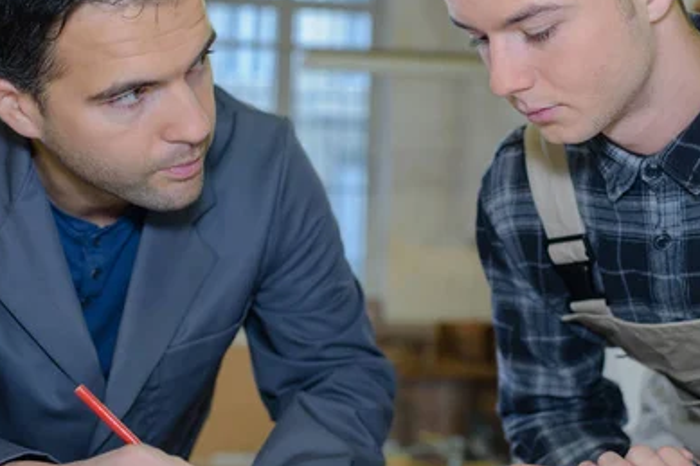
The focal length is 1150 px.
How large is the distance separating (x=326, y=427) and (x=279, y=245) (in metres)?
0.31

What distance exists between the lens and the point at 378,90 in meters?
10.5

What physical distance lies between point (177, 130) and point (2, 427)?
0.58m

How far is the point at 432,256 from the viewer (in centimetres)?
969

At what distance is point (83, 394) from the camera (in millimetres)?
1312

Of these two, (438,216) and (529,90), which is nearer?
(529,90)

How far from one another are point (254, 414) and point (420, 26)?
6.17 m

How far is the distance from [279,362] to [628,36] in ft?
2.62

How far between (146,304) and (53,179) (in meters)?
0.28

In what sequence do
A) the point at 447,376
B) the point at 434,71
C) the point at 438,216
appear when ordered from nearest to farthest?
the point at 434,71 → the point at 447,376 → the point at 438,216

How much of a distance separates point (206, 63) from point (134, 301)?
15.1 inches

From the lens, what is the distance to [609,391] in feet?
6.39

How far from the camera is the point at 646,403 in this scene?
2306mm

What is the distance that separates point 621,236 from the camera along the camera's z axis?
1732mm

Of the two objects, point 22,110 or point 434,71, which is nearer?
point 22,110

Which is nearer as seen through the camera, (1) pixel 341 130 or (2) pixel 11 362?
(2) pixel 11 362

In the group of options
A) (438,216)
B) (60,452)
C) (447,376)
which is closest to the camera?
(60,452)

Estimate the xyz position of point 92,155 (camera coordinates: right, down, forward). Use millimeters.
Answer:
(-383, -115, 1729)

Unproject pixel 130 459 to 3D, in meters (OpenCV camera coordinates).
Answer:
(-0.24, 0.25, 1.29)

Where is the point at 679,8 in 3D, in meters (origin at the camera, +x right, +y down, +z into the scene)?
(0.49, -0.33, 1.68)

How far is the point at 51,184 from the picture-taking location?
1.90m

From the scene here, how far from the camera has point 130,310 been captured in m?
1.79

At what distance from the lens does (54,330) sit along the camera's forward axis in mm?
1743
